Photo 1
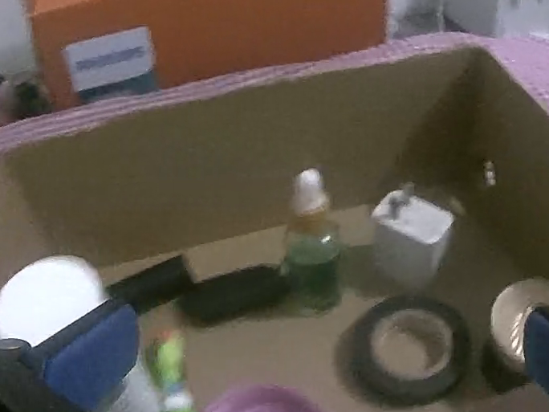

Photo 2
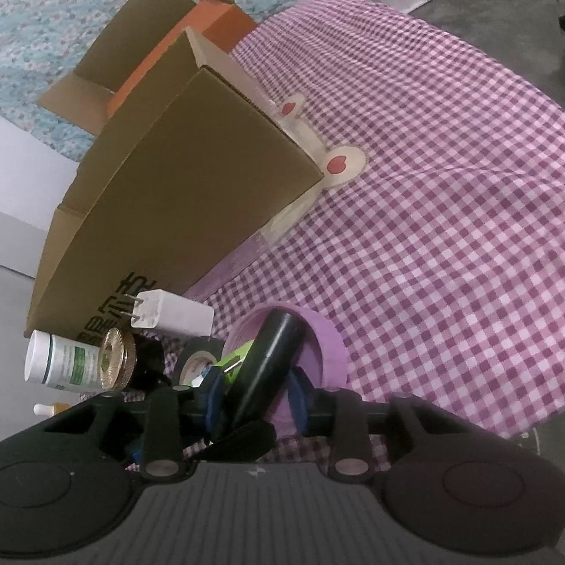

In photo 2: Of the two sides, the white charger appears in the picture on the left.
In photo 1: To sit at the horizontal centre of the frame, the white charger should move left.
